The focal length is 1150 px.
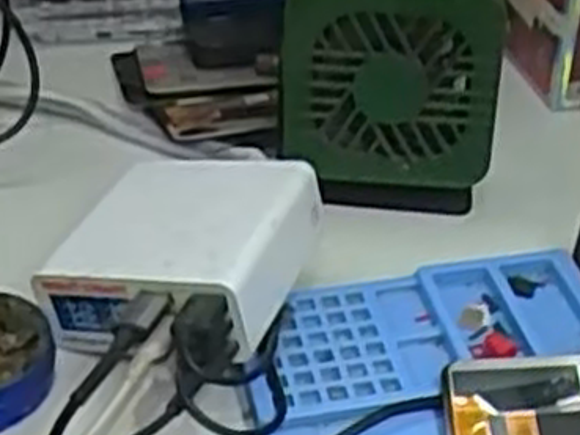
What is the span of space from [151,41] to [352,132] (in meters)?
0.189

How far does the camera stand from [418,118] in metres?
0.510

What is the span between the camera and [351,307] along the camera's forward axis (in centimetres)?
46.3

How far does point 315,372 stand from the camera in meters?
0.434

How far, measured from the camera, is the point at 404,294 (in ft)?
1.555

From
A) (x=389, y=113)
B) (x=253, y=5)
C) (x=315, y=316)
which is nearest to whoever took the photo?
(x=315, y=316)

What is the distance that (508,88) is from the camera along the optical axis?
63.3 centimetres

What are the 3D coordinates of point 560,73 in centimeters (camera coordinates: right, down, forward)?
(14.6, -7.8, 61.5)

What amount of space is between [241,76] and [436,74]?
152mm

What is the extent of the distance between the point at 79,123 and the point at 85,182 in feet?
0.135

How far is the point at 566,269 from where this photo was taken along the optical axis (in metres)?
0.489

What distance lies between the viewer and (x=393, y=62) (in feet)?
1.635

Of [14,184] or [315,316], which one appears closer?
[315,316]

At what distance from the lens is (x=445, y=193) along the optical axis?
531mm

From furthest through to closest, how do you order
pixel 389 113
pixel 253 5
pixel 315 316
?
pixel 253 5
pixel 389 113
pixel 315 316

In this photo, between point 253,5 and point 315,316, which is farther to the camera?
point 253,5

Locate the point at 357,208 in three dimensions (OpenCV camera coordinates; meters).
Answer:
(0.032, -0.004, 0.544)

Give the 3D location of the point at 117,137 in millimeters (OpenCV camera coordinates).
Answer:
(-85, -40, 578)

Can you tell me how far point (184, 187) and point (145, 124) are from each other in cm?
10.5

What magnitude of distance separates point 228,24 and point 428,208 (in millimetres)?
190

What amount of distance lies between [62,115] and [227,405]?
21.6cm

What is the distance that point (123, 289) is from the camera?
42.6 centimetres

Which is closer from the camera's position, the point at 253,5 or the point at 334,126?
the point at 334,126
